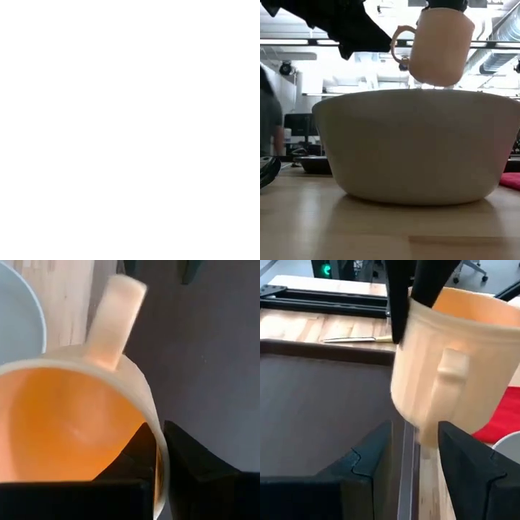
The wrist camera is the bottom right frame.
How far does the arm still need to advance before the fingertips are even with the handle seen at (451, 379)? The fingertips would draw even with the handle seen at (451, 379) after a forward move of 3.4cm.
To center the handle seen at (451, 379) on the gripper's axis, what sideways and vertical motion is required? Getting the TCP in line with the handle seen at (451, 379) takes 2.1cm to the right and 1.6cm up.
